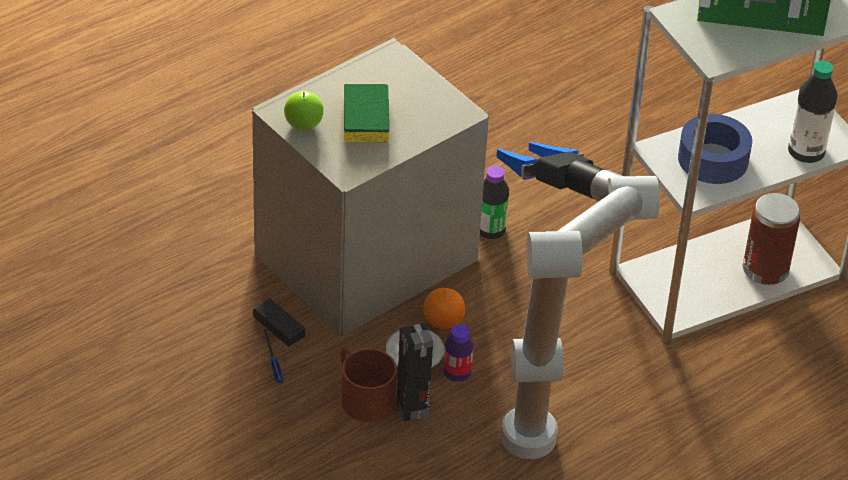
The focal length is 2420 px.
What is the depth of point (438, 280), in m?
4.12
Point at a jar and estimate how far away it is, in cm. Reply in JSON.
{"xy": [771, 239], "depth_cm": 404.2}
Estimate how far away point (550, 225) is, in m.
4.23
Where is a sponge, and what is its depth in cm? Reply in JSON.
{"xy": [366, 113], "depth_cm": 387.7}
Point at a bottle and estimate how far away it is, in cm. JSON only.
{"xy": [494, 204], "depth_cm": 413.9}
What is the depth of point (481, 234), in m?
4.20
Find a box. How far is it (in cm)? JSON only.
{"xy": [414, 371], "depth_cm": 381.5}
